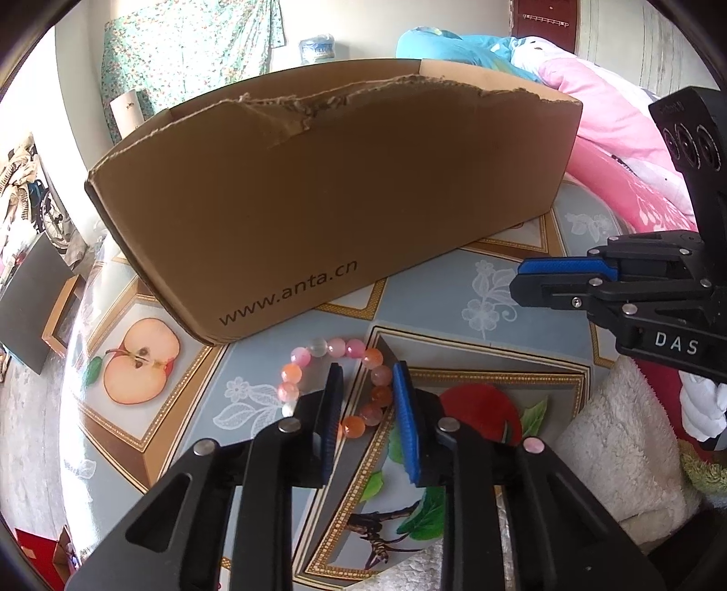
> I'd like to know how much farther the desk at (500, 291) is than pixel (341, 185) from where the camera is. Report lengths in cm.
The desk at (500, 291) is 5.3 cm farther back.
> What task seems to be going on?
A gripper seems to be reaching to pick up a beaded bracelet from the table.
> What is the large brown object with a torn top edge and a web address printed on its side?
A cardboard box
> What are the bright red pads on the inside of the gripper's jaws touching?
The pads are blue, not red, and the bead ring is between them.
